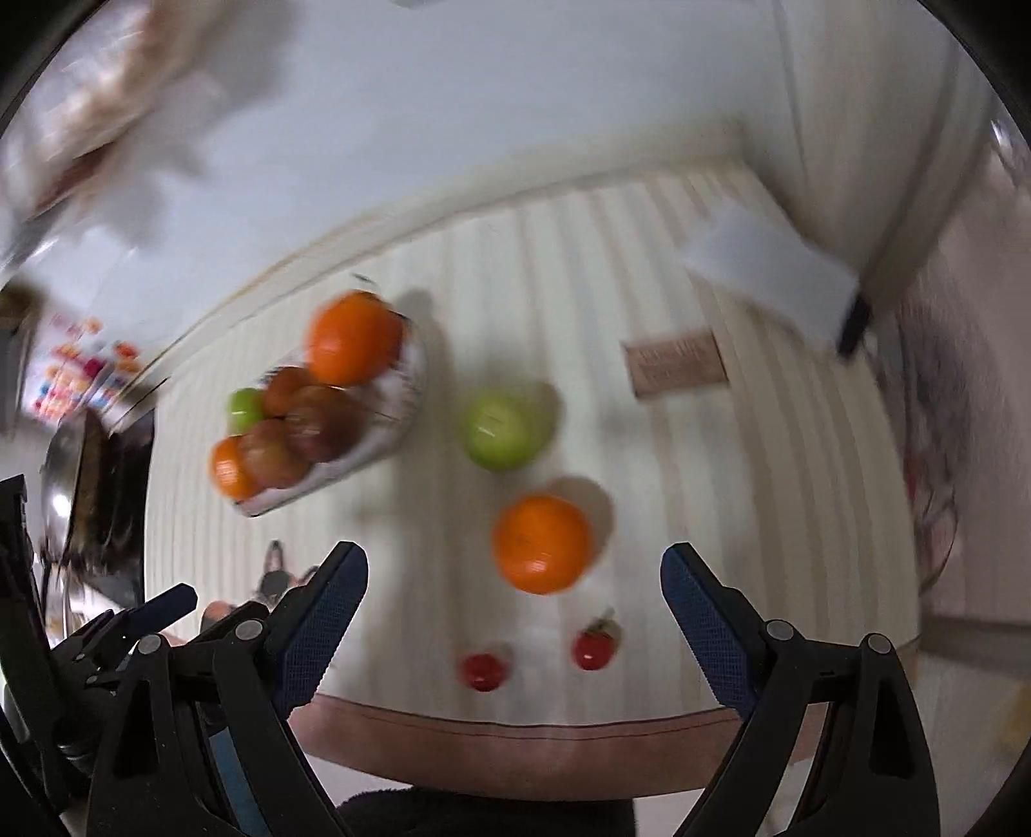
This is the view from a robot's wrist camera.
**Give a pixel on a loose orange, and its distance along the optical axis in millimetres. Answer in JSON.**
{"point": [543, 543], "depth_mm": 224}

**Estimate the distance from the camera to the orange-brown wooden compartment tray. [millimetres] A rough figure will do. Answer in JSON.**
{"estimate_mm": null}

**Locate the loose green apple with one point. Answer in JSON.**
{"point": [500, 430]}

